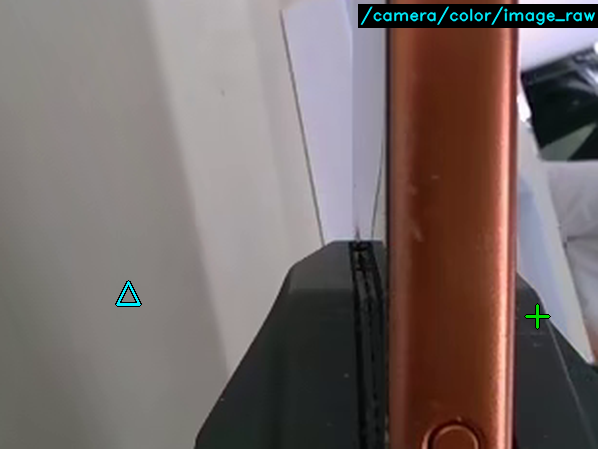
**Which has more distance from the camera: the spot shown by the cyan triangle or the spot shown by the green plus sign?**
spot shown by the cyan triangle

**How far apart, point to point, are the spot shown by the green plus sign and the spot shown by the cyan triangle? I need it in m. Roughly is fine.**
0.08

